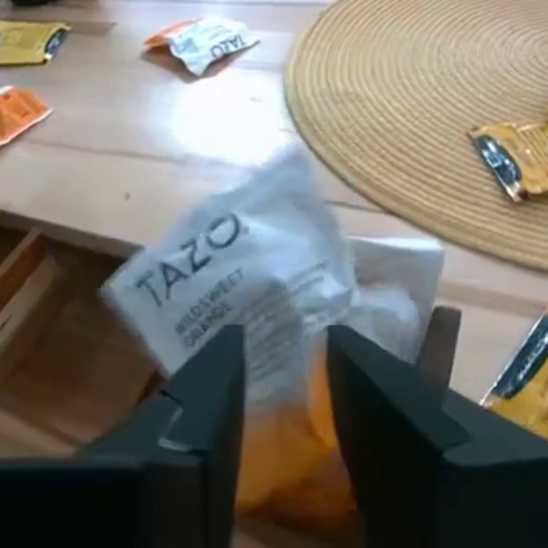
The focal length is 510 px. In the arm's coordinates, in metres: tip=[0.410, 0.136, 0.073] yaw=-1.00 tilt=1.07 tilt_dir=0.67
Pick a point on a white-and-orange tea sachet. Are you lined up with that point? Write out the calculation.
White-and-orange tea sachet: at (236, 285)
Going straight down, the gripper lands at: (297, 359)
Gap right in the image: about -0.012 m
Gap up in the image: about 0.014 m
Image right, in the arm's axes = (cos(yaw), sin(yaw)) = (cos(-1.00), sin(-1.00)) = (0.540, -0.841)
Image up, in the arm's axes = (-sin(yaw), cos(yaw)) = (0.841, 0.540)
Move = gap right * image right + gap up * image up = -0.012 * (0.540, -0.841) + 0.014 * (0.841, 0.540) = (0.005, 0.018) m
Goal = tip + move = (0.410, 0.136) + (0.005, 0.018) = (0.415, 0.154) m
Length of the move = sqrt(0.005^2 + 0.018^2) = 0.019 m
Lined up (within 0.02 m)? 0.019 < 0.02, so yes
